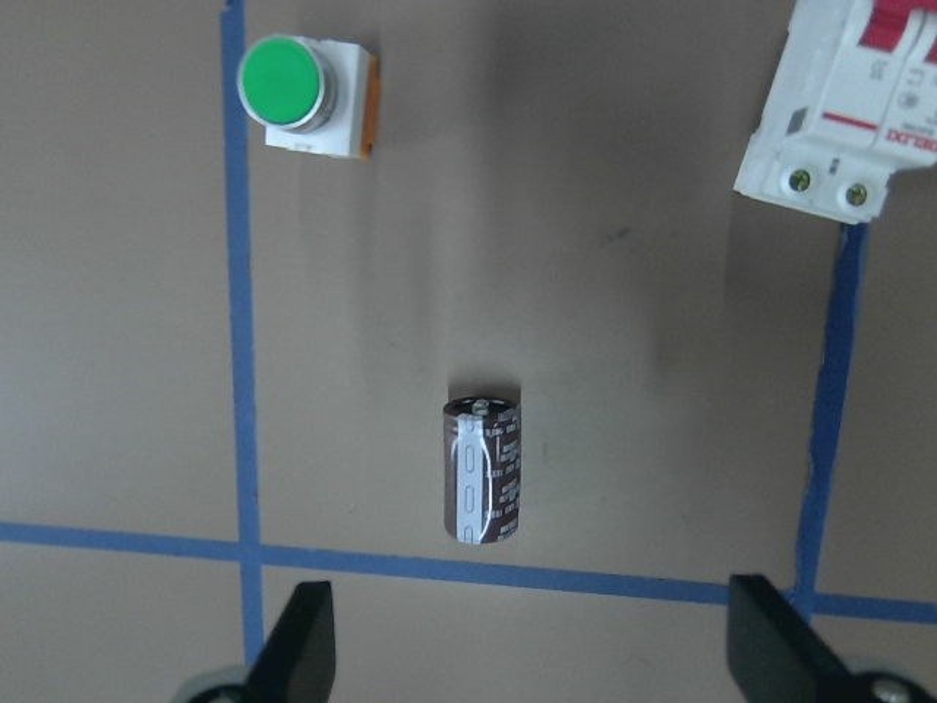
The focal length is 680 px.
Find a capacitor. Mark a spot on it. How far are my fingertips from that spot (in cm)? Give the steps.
Where the fingertips would meet: pixel (524, 597), depth ≈ 16.0 cm
Capacitor: pixel (479, 425), depth ≈ 25.1 cm
Ahead = object depth - fingertip depth = 25.1 - 16.0 = 9.1 cm
Right of the fingertips ≈ -1.0 cm
Down from the fingertips ≈ -3.1 cm
Straight-line distance = sqrt(ahead^2 + right^2 + down^2) = sqrt(9.1^2 + (-1.0)^2 + (-3.1)^2) = 9.7 cm
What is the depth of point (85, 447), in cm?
30.5
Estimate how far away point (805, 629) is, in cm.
12.2
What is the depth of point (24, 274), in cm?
29.2
